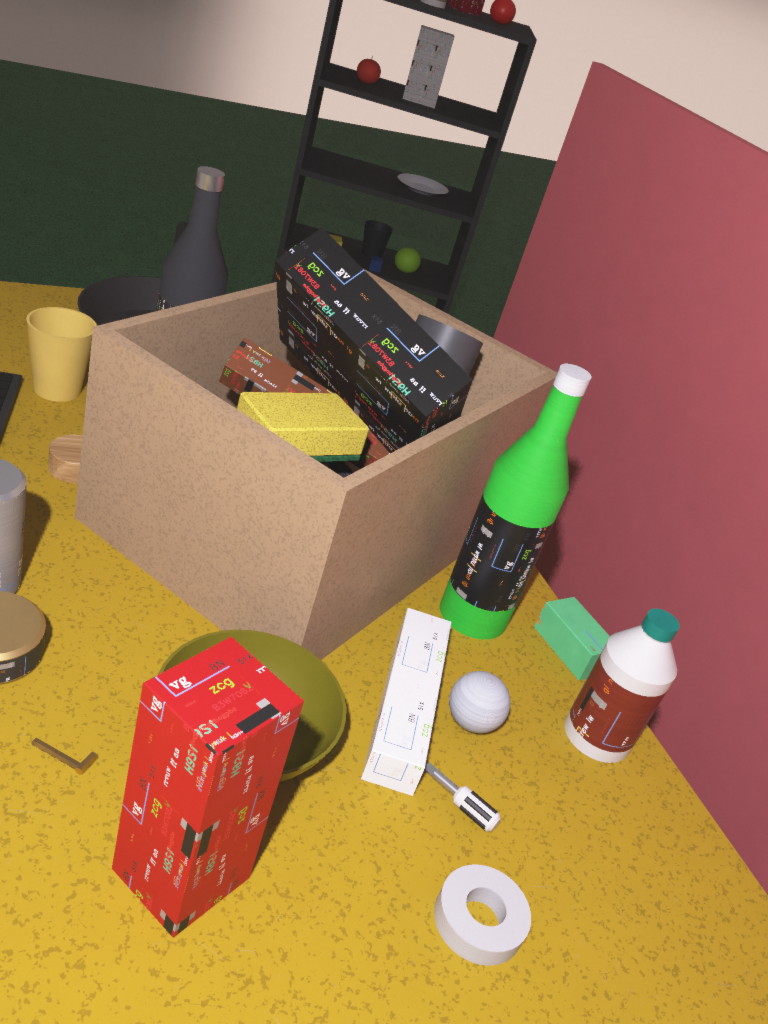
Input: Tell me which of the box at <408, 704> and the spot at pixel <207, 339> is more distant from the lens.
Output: The spot at pixel <207, 339>.
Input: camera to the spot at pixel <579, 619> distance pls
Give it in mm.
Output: 1006 millimeters.
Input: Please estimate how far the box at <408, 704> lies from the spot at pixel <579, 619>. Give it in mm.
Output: 256 millimeters.
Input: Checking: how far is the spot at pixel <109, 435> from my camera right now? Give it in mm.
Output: 903 millimeters.
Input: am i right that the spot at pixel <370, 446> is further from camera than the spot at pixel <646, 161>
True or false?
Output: False.
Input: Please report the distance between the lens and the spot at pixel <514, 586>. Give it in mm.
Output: 961 millimeters.
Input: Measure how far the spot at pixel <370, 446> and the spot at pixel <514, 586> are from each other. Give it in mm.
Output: 204 millimeters.
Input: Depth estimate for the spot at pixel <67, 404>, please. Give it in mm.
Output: 1149 millimeters.
